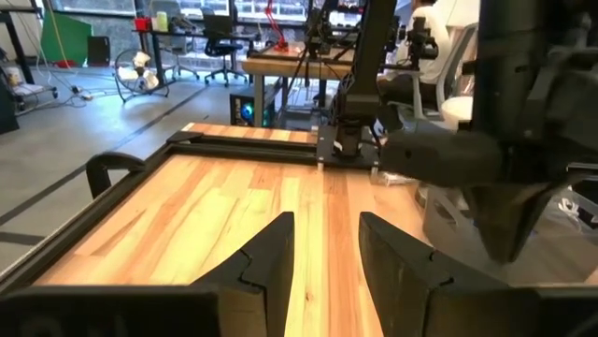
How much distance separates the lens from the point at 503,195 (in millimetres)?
198

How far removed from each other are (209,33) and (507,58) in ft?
13.012

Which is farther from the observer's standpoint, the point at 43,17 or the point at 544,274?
the point at 43,17

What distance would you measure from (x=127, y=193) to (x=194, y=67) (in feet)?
13.910

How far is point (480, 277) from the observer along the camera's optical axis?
0.062 m

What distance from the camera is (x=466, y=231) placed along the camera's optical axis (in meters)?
0.344

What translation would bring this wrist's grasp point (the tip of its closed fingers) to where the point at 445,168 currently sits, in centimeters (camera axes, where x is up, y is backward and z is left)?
(2.1, -4.6, -6.4)

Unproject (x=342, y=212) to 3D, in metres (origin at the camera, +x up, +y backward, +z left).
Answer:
(-0.064, -0.481, -0.066)

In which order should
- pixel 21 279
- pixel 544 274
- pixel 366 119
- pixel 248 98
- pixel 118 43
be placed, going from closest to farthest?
pixel 21 279 < pixel 544 274 < pixel 366 119 < pixel 248 98 < pixel 118 43

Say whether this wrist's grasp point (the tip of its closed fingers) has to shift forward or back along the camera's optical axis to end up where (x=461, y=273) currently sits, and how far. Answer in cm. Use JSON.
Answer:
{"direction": "back", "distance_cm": 4.6}

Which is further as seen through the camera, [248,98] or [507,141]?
[248,98]

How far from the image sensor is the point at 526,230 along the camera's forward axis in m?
0.210

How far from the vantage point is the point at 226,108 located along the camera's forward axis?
367.6cm

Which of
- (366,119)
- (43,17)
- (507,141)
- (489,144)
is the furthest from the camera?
(43,17)

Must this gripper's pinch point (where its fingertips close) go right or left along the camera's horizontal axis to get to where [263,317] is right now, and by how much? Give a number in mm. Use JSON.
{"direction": "left", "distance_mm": 17}

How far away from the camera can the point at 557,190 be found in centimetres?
19.6

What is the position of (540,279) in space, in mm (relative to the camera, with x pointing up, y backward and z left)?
(-135, -374, -300)

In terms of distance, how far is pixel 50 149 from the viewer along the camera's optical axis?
249.5 cm

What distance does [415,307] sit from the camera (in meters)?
0.066

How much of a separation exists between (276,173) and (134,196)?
9.62 inches

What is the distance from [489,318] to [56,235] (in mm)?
474

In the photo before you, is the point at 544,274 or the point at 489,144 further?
the point at 544,274

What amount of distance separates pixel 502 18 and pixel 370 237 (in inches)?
6.79

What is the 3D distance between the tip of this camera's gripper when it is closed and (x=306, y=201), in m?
0.395

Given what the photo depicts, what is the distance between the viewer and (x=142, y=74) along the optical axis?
380.1cm

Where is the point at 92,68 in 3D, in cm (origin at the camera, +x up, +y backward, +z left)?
(147.3, -430.4, 298.9)
